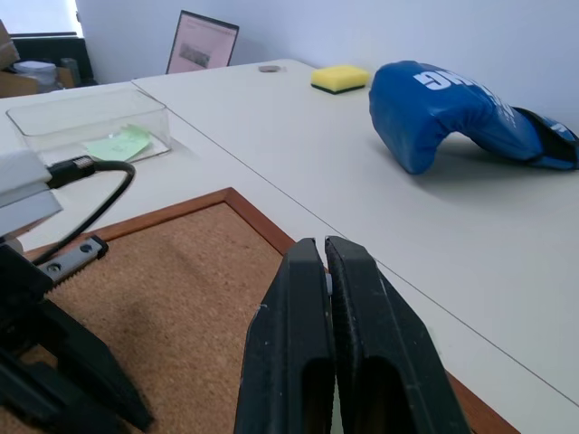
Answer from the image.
For this image, determine the depth of the spot at pixel [184, 141]. Roughly is fine.
=> Approx. 18 inches.
Between the spot at pixel [223, 252] and the spot at pixel [387, 121], which is at greater depth?
=> The spot at pixel [387, 121].
Along the viewing direction, how far away is the spot at pixel [46, 373]? Roughly is fine.
=> Approx. 6 inches.
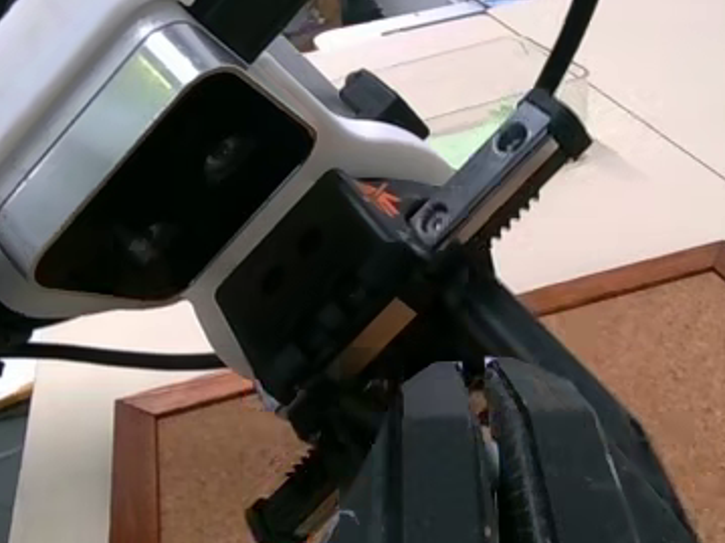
For this image, determine the depth of the spot at pixel [101, 136]. Roughly is fine.
=> Approx. 4 inches.
Between the spot at pixel [51, 156] and the spot at pixel [675, 297], which is at greater depth?
=> The spot at pixel [675, 297].
Along the viewing direction, how far away is the spot at pixel [213, 443]? Roughly is fine.
=> Approx. 12 inches.
